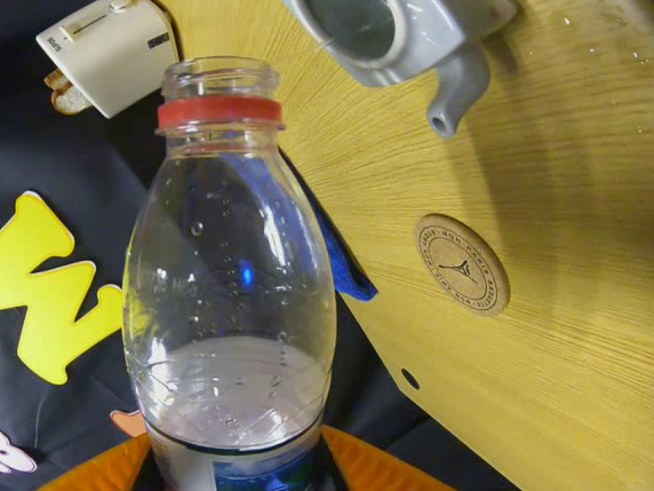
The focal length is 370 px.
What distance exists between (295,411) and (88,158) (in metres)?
0.60

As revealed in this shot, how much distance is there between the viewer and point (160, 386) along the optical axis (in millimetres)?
79

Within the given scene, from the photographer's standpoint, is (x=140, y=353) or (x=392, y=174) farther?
(x=392, y=174)

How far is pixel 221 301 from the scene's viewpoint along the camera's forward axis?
7.9cm

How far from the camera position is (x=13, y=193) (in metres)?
0.45

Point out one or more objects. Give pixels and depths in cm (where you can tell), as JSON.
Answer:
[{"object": "round coaster", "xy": [462, 263]}, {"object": "bottle", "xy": [229, 321], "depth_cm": 8.0}]

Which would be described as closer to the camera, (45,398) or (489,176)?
(489,176)

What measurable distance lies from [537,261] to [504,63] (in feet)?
0.45

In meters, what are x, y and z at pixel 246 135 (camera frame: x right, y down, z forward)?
(-0.019, -0.032, 0.087)

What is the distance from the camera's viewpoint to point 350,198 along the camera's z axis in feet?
1.29

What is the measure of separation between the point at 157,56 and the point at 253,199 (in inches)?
15.87

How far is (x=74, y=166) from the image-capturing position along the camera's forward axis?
19.30 inches

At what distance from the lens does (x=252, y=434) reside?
0.08 meters

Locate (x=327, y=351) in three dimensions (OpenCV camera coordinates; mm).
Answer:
(1, 34, 100)

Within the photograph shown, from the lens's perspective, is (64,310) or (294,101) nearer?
(294,101)

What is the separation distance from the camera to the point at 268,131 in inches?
3.59

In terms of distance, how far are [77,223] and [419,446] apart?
3.032 feet

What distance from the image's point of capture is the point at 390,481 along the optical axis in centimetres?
8.9
